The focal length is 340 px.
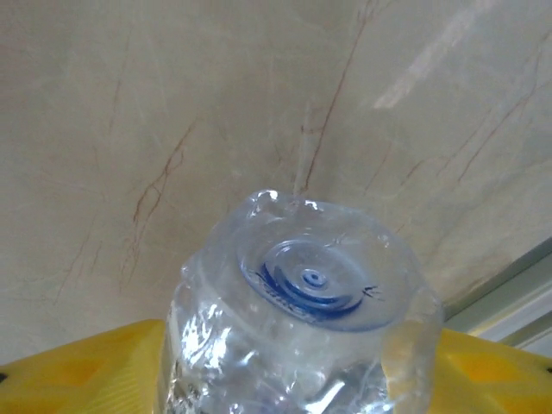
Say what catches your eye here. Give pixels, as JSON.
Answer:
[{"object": "crumpled clear bottle", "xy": [310, 285]}]

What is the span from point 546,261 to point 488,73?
0.062m

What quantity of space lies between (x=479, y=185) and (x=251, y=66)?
0.206ft

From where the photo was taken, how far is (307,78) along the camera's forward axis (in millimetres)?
72

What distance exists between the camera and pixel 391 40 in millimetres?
68

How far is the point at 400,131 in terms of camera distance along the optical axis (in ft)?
0.253

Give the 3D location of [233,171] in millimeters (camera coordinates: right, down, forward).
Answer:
(-9, -9, 83)

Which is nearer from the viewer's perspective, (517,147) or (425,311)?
(517,147)

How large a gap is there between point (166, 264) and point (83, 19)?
2.46 inches

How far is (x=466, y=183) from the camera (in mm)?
84

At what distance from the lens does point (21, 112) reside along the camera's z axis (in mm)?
75

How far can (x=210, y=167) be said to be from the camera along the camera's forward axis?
82 mm

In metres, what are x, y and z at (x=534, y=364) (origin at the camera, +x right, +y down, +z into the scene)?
(0.050, 0.030, 0.064)

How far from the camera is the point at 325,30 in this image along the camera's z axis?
2.63 inches

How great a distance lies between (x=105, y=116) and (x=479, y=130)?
0.280ft

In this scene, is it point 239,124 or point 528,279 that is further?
point 528,279

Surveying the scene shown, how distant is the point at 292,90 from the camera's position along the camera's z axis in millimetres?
73
